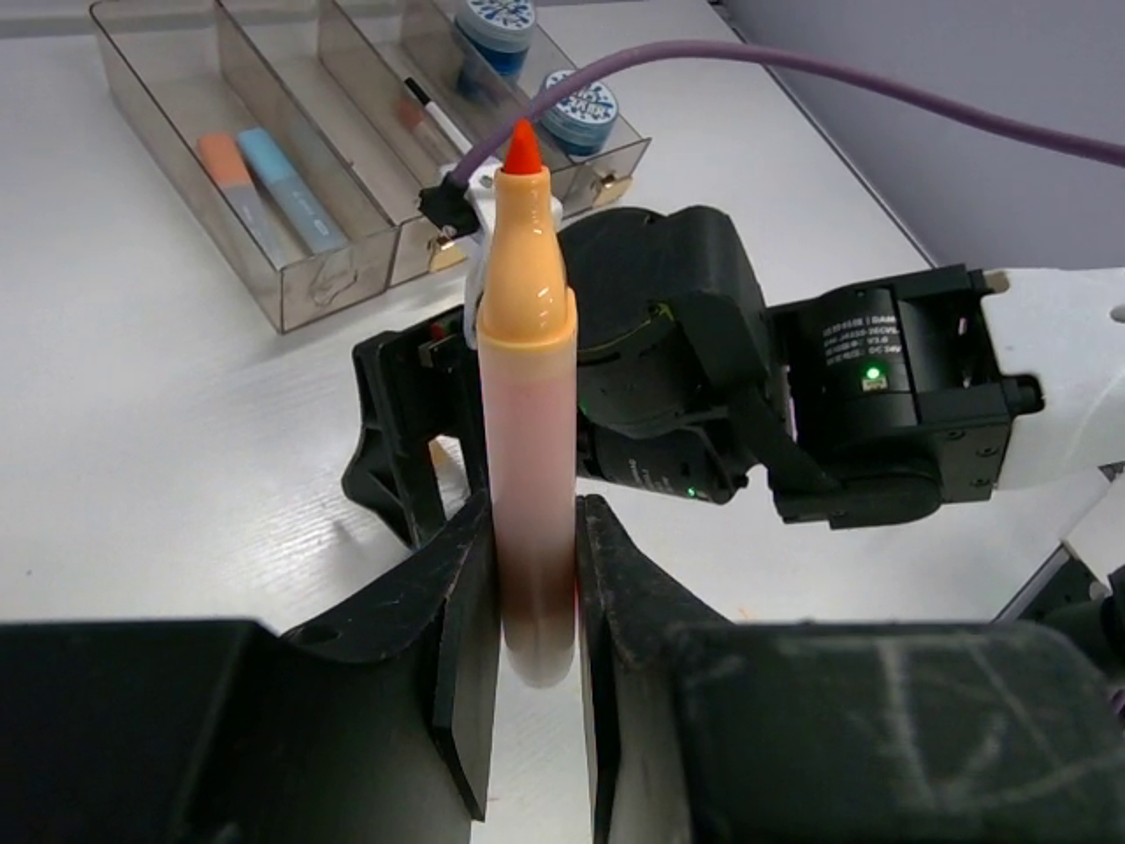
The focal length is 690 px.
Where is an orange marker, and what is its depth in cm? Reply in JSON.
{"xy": [529, 315], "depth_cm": 9.3}
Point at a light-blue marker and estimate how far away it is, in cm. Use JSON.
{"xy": [278, 176], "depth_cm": 45.6}
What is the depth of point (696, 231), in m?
0.20
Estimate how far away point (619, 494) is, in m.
0.46
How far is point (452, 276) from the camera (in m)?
0.49
